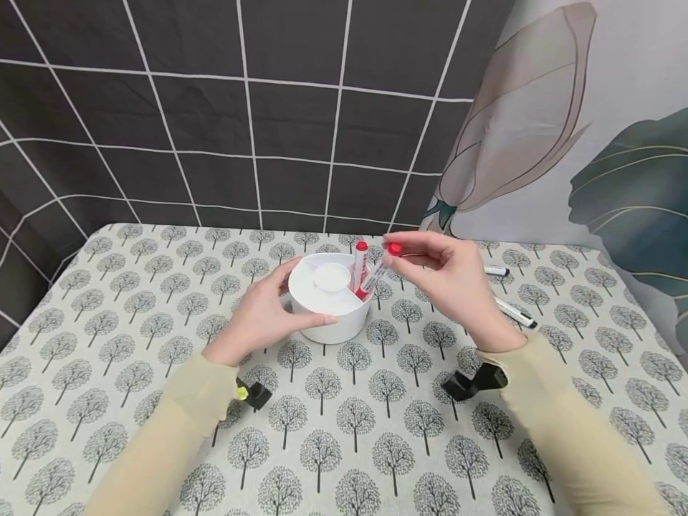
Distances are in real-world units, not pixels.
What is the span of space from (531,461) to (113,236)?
765mm

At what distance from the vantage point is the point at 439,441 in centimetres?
43.1

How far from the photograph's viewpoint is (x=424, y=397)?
1.536 feet

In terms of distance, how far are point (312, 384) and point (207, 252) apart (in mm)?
331

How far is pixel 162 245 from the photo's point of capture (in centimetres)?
61.5

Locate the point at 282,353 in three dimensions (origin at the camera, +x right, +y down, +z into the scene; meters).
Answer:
(-0.093, 0.158, 0.495)

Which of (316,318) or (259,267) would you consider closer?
(316,318)

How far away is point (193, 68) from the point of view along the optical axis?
42.0 centimetres

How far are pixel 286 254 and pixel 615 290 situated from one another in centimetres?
58.3

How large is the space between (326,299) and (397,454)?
0.225 meters

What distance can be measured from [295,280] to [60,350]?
365 millimetres

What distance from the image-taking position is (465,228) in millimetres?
658

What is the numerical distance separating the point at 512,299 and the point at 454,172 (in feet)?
0.844

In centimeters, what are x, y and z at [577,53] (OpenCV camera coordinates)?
(27.8, -27.0, 42.2)

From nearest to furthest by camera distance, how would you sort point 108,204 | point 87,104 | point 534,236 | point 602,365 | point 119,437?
point 119,437
point 87,104
point 602,365
point 108,204
point 534,236

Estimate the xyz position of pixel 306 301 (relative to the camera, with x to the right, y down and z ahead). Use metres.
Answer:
(-0.049, 0.063, 0.438)

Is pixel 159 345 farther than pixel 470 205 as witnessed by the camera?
No

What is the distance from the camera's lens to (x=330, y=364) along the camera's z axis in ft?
1.607

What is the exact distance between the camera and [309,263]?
0.475 metres

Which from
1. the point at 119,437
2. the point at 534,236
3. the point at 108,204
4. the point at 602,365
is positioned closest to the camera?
the point at 119,437

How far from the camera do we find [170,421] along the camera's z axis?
335 mm

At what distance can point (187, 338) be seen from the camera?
19.57 inches

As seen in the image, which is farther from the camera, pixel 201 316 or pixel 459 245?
pixel 201 316
